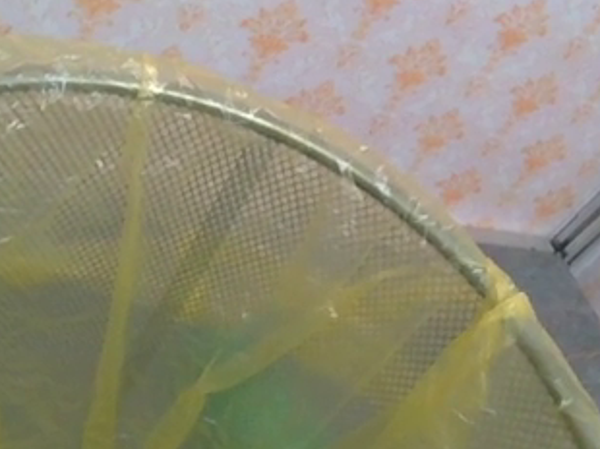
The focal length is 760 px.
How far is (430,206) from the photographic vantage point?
0.29m

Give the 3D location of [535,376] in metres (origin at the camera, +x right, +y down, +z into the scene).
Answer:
(0.078, 0.051, 0.261)

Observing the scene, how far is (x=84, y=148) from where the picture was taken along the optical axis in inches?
10.22

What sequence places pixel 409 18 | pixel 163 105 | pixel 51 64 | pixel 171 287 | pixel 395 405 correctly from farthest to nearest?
pixel 409 18
pixel 171 287
pixel 395 405
pixel 163 105
pixel 51 64

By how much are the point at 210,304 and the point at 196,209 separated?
55 millimetres

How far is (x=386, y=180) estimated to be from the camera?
286 millimetres

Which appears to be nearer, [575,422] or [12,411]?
[575,422]

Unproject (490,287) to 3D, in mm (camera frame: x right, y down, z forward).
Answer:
(66, 22, 274)

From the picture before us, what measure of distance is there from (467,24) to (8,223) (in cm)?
49.1

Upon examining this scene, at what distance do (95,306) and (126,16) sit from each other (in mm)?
298

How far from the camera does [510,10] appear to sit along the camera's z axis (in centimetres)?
66.0

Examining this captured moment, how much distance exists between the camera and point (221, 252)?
0.32 meters

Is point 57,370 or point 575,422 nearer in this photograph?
point 575,422

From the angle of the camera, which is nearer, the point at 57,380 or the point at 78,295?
the point at 78,295

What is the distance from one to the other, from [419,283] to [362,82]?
0.41 metres

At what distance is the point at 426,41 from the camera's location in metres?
0.66

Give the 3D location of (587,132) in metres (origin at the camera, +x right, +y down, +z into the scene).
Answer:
(0.297, -0.095, 0.819)

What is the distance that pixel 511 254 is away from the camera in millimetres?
853

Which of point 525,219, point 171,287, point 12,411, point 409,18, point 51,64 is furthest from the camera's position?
point 525,219

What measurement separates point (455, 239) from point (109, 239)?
0.13 meters

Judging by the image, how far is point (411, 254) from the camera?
288 millimetres

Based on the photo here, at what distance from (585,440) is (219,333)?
160mm

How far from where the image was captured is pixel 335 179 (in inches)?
11.30
